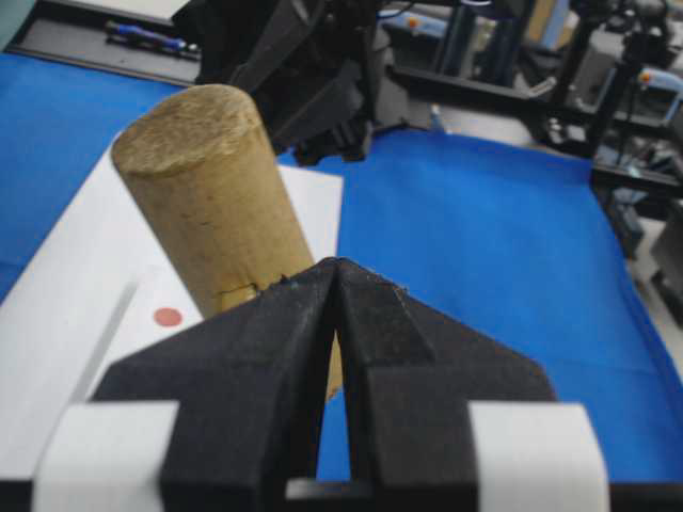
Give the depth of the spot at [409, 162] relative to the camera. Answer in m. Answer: 0.746 m
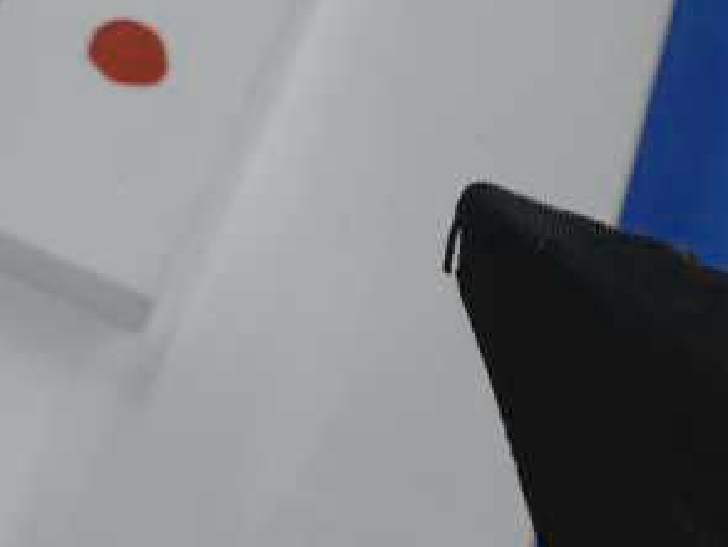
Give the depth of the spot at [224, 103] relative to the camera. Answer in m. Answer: 0.322 m
